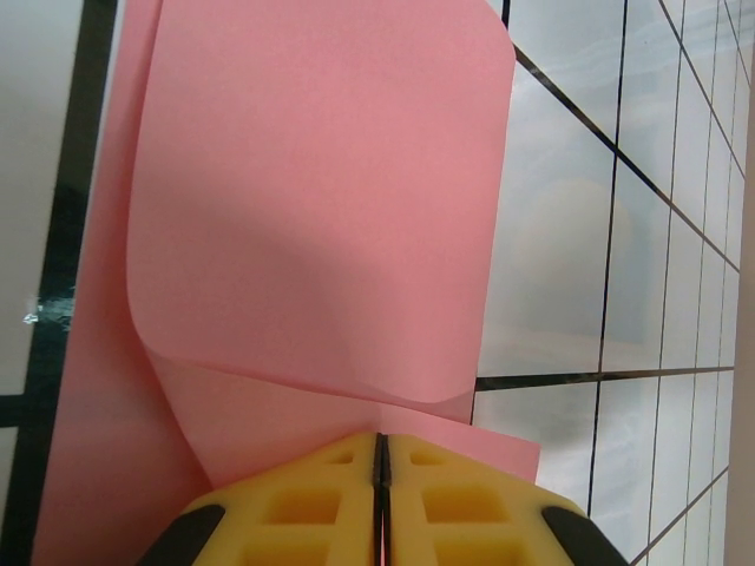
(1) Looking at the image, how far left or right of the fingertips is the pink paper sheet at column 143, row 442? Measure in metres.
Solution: left by 0.035
